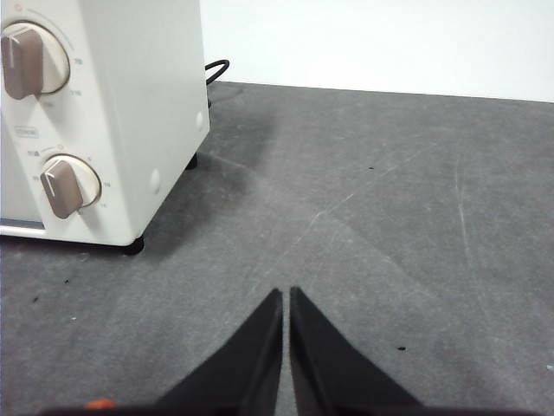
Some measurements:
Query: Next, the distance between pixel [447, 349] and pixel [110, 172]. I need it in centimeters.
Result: ~23.7 centimeters
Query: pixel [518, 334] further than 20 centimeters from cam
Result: yep
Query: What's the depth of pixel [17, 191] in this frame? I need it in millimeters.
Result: ~260 millimeters
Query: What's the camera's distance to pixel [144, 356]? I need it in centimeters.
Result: ~23.4 centimeters
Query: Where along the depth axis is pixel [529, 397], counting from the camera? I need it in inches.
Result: ~8.7 inches
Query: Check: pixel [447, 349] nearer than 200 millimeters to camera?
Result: nope
